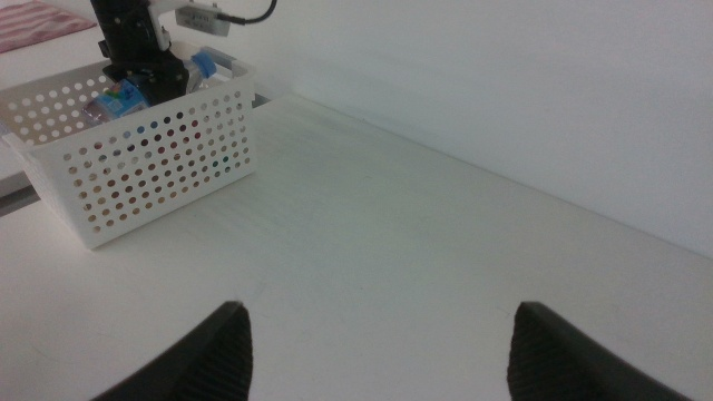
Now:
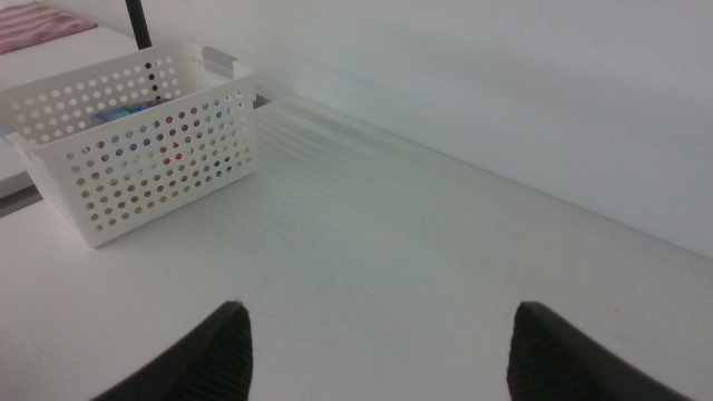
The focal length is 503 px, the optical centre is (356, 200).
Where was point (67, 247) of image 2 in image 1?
[65, 248]
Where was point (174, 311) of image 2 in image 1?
[172, 312]
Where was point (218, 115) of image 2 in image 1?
[217, 115]
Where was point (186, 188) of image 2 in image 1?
[184, 189]
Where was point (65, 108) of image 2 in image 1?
[62, 108]
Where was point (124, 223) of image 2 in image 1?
[122, 224]
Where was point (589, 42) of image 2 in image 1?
[589, 41]
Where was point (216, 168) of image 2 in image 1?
[215, 168]
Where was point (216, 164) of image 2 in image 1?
[215, 164]
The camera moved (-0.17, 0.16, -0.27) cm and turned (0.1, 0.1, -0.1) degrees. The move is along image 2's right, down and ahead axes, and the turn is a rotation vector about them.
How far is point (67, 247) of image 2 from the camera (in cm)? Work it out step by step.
In image 1: (65, 248)
Lens distortion: small
With the camera's turn undone = (65, 248) rotated by (-0.1, -0.1, 0.1) degrees = (64, 248)
Disparity in x = 64 − 67 = -3 px, too small to triangulate
Depth by eye ≈ 57.4 cm
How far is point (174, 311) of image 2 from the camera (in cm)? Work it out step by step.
In image 1: (172, 312)
Lens distortion: small
With the camera's turn undone = (172, 312) rotated by (-0.1, -0.1, 0.1) degrees = (171, 313)
Disparity in x = 171 − 174 = -3 px, too small to triangulate
Depth by eye ≈ 49.9 cm
